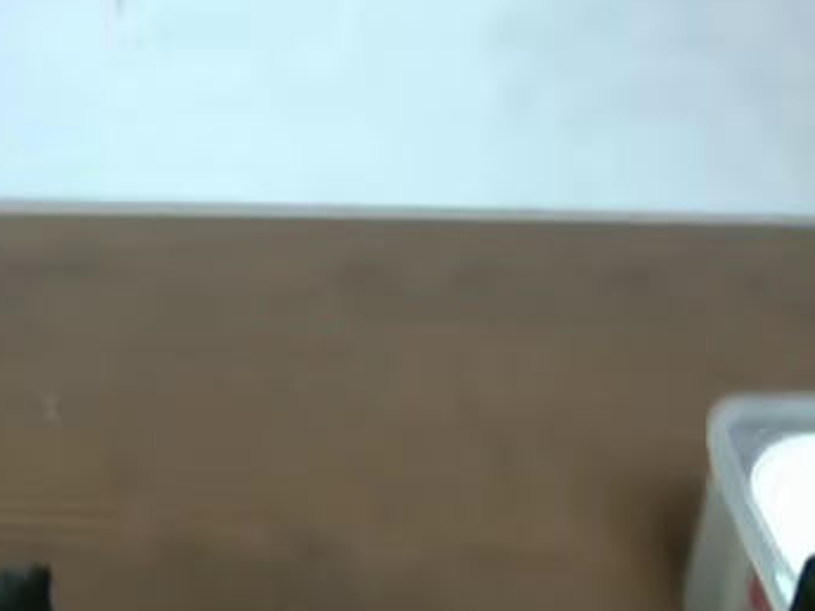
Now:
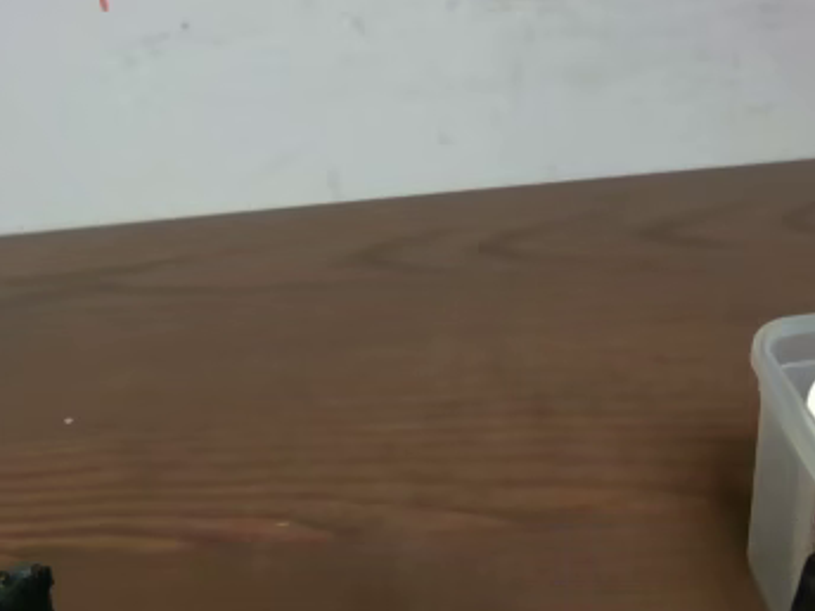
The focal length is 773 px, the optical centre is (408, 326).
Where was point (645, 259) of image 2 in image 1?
[616, 306]
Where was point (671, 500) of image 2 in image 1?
[618, 545]
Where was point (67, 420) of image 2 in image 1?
[50, 410]
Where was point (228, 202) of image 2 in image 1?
[221, 203]
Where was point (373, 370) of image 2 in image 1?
[350, 390]
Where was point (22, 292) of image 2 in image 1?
[10, 273]
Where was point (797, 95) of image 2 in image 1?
[773, 163]
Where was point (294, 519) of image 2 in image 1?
[266, 531]
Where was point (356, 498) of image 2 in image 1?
[326, 515]
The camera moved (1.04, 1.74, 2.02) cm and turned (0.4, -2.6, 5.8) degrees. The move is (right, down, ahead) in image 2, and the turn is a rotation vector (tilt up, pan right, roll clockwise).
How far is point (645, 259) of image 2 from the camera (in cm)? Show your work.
Match in image 1: (616, 306)
Lens distortion: small
Corrected for the turn = (616, 306) rotated by (-0.4, 2.6, -5.8) degrees = (651, 288)
Parallax in y = 288 - 259 = 29 px
Pixels from centre = 288 - 326 = -38 px
Depth = (focal length * move down - pixels from centre * move ahead) / parallax = (773 * 1.74 - (-38) * 2.02) / 29 = (1345.02 - (-76.76)) / 29 = 1421.78 / 29 = 49.0 cm
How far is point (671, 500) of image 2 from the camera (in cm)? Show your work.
Match in image 1: (618, 545)
Lens distortion: small
Corrected for the turn = (618, 545) rotated by (-0.4, 2.6, -5.8) degrees = (678, 529)
Parallax in y = 529 - 500 = 29 px
Pixels from centre = 529 - 326 = 203 px
Depth = (focal length * move down - pixels from centre * move ahead) / parallax = (773 * 1.74 - 203 * 2.02) / 29 = (1345.02 - 410.06) / 29 = 934.96 / 29 = 32.2 cm
